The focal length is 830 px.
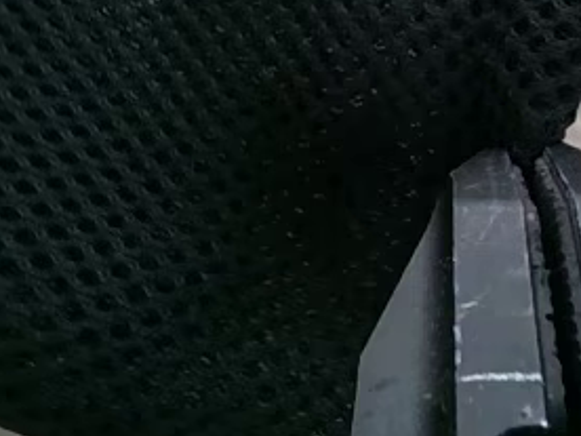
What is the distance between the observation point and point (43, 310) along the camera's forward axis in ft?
0.316

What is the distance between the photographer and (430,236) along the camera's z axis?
0.071 meters

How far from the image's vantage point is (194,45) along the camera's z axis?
11.0 centimetres

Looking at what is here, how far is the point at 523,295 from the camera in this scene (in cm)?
6.4

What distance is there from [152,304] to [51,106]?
0.027m

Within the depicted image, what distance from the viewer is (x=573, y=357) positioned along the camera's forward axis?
6.1 centimetres

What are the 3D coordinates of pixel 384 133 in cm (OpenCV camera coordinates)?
(1.2, -1.0, 10.1)

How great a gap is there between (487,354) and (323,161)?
0.159 feet

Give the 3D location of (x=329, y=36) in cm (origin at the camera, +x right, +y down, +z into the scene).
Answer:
(0.5, -2.3, 10.5)

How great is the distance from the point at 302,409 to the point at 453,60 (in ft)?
0.145

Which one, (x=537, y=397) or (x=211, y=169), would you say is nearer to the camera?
(x=537, y=397)

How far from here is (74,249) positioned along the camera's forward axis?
0.327 feet

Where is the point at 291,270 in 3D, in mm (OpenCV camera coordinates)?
(0, 6, 102)

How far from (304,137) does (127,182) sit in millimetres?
22

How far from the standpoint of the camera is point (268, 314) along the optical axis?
0.101m

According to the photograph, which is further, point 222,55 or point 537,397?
point 222,55

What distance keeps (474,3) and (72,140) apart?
5.1 centimetres

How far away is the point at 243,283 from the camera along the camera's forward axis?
10.2cm

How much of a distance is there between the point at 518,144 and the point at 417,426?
0.037 meters

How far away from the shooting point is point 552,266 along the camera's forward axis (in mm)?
68

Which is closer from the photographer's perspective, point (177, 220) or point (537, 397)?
point (537, 397)
